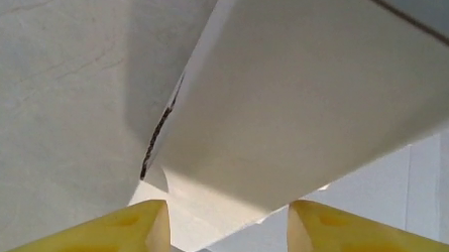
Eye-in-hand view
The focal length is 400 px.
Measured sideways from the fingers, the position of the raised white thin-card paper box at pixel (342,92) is 1.6 cm right.
